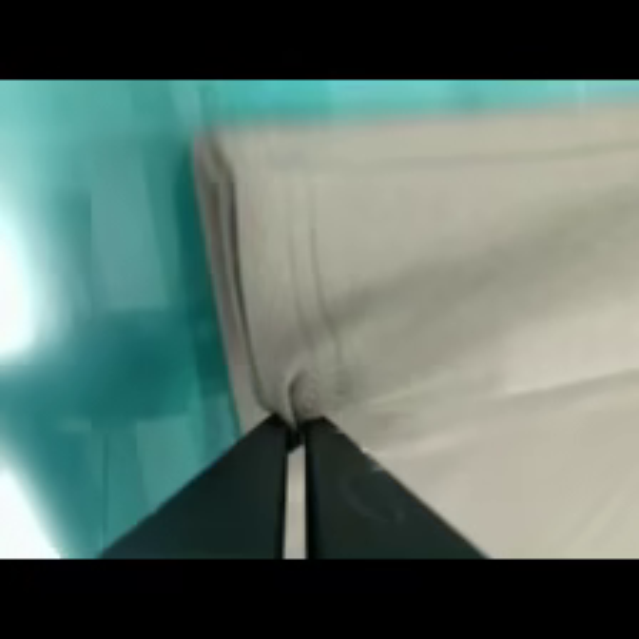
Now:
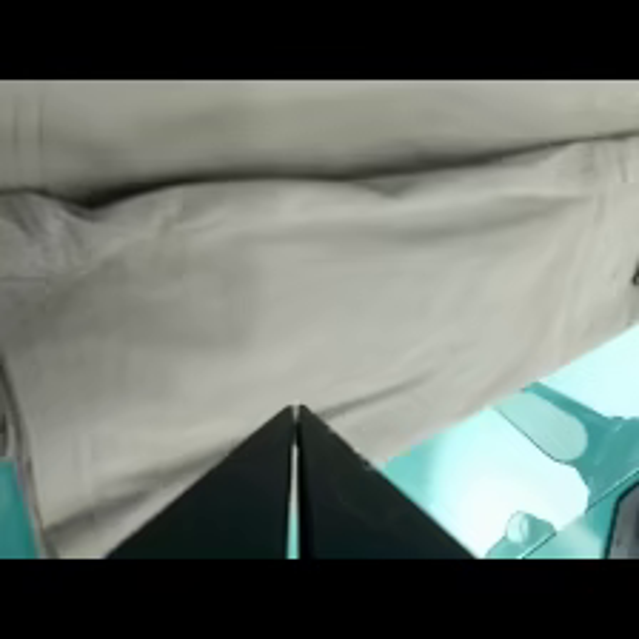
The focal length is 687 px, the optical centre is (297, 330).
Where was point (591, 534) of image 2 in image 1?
out of view
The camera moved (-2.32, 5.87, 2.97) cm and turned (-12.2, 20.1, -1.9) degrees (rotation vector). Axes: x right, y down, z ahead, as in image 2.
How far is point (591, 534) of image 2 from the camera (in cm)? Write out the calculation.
Match in image 1: out of view, so can't triangulate
Depth by eye ≈ 57.8 cm
